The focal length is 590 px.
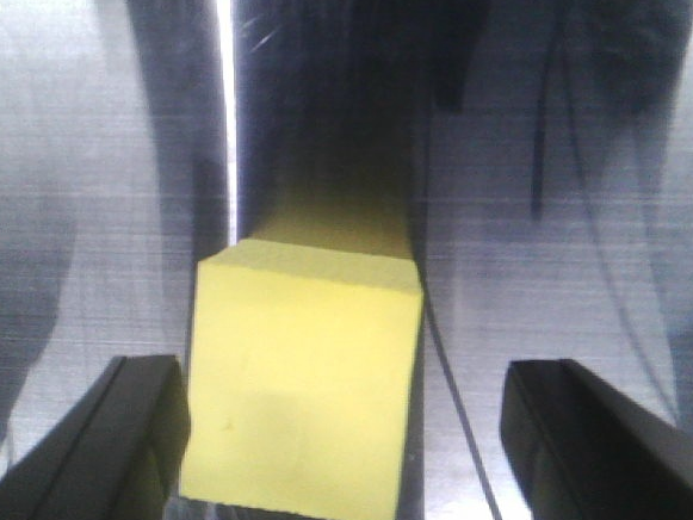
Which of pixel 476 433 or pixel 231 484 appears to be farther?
pixel 476 433

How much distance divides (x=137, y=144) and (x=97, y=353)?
77 millimetres

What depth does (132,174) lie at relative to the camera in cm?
20.1

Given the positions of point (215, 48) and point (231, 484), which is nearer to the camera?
point (231, 484)

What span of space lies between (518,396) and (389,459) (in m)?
0.053

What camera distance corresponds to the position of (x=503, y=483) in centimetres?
21.0

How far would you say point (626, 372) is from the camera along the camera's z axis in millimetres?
200

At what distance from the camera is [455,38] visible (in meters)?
0.185

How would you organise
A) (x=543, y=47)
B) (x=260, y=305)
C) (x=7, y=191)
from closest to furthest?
(x=260, y=305), (x=543, y=47), (x=7, y=191)

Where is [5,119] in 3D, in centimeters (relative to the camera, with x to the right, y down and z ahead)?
(-11.7, -4.8, 20.0)

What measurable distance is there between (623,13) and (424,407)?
0.141 metres

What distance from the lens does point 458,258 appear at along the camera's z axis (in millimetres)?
198

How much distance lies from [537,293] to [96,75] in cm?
16.4

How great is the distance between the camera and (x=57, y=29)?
193mm

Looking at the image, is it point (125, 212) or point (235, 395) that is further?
point (125, 212)

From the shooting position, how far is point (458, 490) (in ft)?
0.696

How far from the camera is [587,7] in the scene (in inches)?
7.14

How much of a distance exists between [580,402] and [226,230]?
135mm

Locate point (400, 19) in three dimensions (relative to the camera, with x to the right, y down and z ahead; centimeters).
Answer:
(1.7, -7.6, 18.5)

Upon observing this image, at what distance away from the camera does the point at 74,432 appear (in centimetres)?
8.8

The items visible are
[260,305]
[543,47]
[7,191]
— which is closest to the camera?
[260,305]

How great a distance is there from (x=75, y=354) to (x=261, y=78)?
12.0cm

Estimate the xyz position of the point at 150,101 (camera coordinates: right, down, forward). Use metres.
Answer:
(-0.066, -0.053, 0.196)
